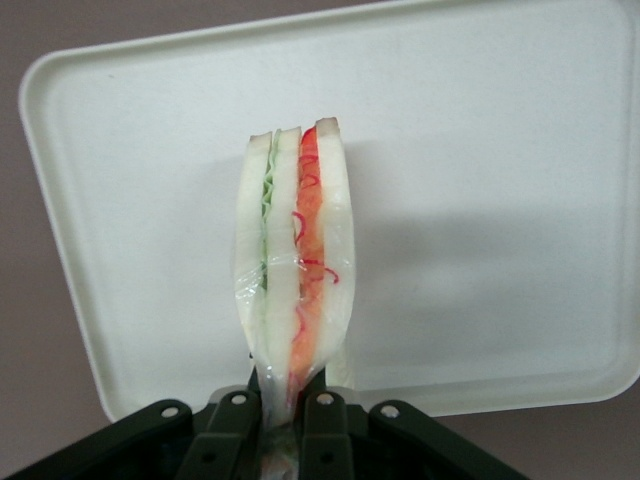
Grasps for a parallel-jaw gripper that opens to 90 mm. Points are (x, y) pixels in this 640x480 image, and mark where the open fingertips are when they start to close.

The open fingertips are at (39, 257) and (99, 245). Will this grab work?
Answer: Yes

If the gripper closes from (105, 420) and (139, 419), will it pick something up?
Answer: No

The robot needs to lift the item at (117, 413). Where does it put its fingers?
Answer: [[52, 260], [89, 257]]

